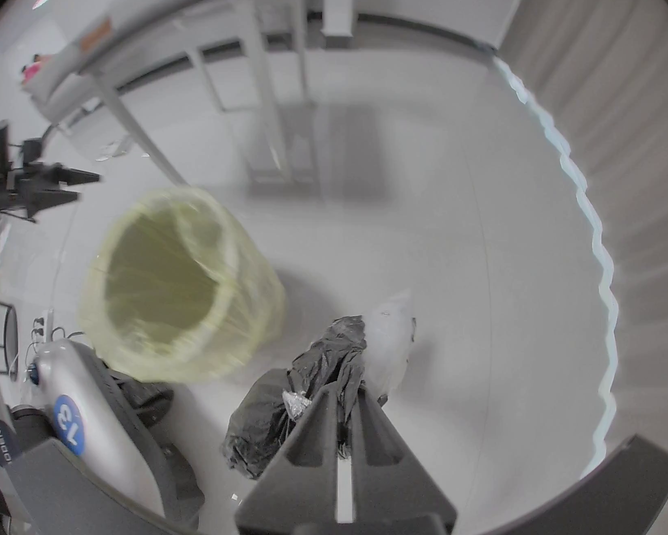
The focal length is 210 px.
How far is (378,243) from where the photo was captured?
1.554ft

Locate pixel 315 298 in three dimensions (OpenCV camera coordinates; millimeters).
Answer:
(-40, 65, 440)

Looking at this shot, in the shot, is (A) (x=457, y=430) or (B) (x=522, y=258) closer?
(A) (x=457, y=430)

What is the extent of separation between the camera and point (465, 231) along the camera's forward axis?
48.4 cm

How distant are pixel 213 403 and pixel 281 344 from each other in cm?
21.3

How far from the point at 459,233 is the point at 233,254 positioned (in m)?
0.51

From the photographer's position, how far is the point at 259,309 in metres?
0.25

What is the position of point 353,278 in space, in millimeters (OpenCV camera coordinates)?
(43, 24, 451)

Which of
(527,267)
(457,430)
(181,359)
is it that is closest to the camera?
(181,359)

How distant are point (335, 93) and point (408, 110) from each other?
0.885ft

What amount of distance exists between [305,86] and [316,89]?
12.8cm

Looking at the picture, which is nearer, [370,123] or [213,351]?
[213,351]

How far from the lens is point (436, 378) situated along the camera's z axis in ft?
1.27

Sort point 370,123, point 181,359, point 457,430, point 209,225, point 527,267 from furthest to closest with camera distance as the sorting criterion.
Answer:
point 370,123 → point 527,267 → point 457,430 → point 209,225 → point 181,359

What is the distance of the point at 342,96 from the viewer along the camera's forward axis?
64.3cm

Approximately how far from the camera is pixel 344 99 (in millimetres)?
639

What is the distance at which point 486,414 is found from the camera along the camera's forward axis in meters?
0.35

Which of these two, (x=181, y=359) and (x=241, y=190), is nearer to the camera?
(x=181, y=359)

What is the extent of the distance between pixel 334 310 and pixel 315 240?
163mm

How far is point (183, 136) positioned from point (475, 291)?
105.3cm

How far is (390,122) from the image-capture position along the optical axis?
60.1 cm

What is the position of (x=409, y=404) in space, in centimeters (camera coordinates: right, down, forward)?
(15.6, 28.3, 37.3)

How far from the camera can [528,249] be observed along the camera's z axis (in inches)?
18.57
